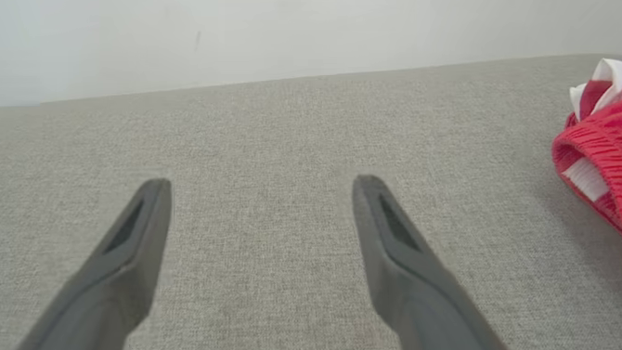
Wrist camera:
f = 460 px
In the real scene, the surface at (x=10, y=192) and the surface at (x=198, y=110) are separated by 155 mm, point to point.
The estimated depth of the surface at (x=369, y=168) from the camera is 285 mm.
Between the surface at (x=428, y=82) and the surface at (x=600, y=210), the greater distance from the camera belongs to the surface at (x=428, y=82).
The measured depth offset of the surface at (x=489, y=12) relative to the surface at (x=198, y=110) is 205 mm.
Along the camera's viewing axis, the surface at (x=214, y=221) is 249 mm out.
